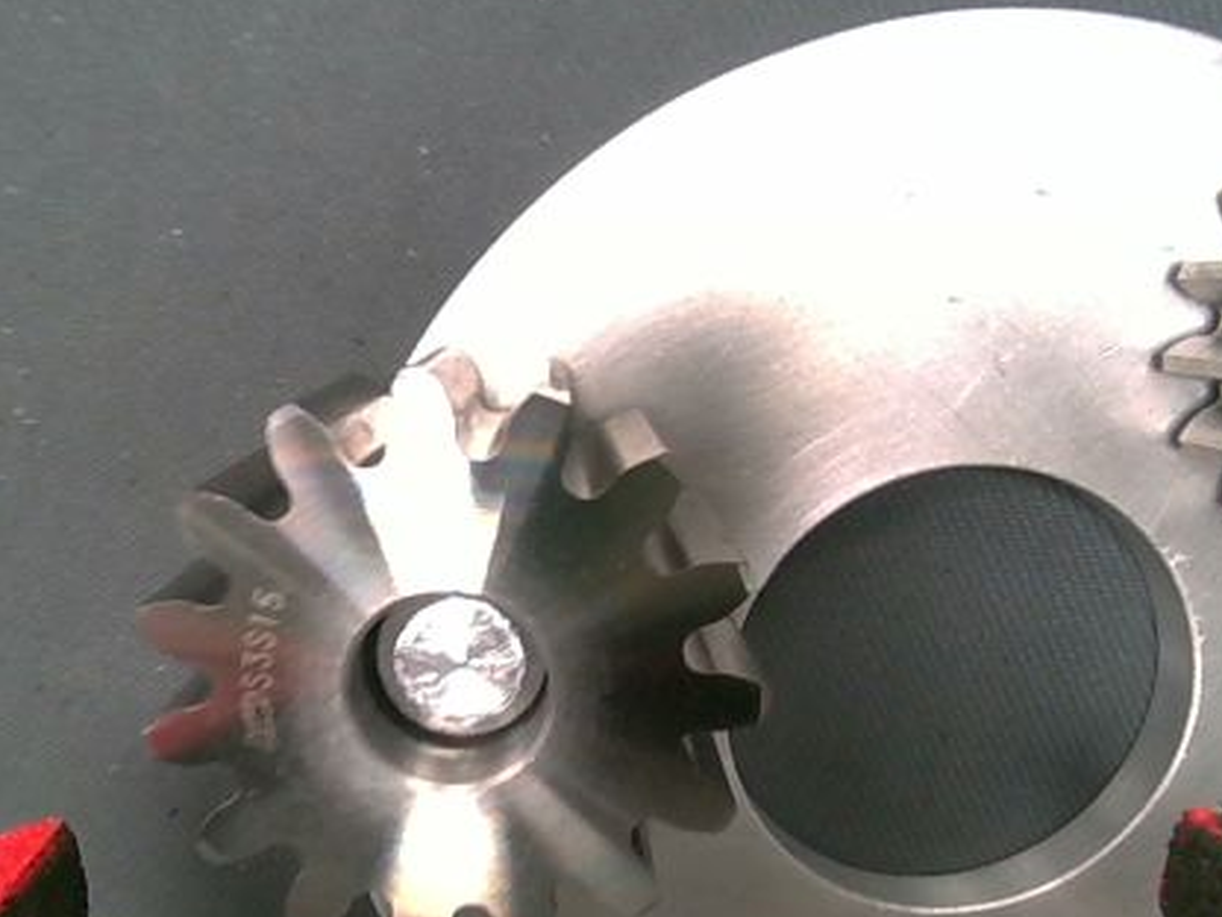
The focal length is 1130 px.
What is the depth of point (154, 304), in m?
0.12
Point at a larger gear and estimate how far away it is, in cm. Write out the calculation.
Location: (306, 677)
Edges: (173, 759), (739, 570)
Span in pixels = sqrt((739 - 173)^2 + (759 - 570)^2) = 597 px
Actual span: about 4.8 cm
Distance = focal length * actual span / span in pixels = 1130 * 4.8 / 597 = 9.1 cm
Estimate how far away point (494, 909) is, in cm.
9.5
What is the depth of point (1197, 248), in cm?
11.2
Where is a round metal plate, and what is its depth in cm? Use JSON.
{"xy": [956, 221], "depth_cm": 11.2}
